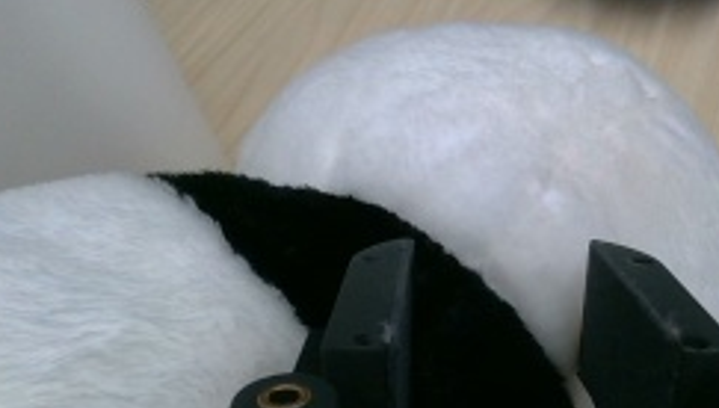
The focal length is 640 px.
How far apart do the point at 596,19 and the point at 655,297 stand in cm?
25.7

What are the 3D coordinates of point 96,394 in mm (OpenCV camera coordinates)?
(-34, 25, 87)

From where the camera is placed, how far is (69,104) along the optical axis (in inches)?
7.52

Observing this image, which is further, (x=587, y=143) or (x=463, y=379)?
(x=587, y=143)

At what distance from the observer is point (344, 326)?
76 millimetres

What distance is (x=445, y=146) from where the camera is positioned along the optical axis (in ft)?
0.437

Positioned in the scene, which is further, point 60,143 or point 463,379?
point 60,143

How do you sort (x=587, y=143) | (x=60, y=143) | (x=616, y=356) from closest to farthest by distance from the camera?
(x=616, y=356) < (x=587, y=143) < (x=60, y=143)

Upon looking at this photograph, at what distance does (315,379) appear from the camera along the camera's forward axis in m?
0.070

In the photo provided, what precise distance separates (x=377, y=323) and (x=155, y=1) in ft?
1.261

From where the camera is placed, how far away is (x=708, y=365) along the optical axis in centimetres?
6.6

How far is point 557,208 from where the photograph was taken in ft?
0.395

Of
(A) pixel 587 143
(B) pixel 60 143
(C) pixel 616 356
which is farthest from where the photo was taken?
(B) pixel 60 143

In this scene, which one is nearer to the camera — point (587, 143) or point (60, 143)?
point (587, 143)

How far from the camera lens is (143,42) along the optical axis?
0.677 ft

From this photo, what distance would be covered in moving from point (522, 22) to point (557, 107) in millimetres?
185

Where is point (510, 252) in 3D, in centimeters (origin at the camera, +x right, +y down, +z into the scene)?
(2.8, 0.9, 11.4)

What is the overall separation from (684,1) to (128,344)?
0.985ft

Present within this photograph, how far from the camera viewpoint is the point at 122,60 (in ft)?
0.654

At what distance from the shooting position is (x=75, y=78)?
0.622 ft

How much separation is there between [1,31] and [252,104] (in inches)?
6.13

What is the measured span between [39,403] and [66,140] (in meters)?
0.121

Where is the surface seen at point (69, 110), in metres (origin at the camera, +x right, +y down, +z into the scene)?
(-0.079, -0.025, 0.191)
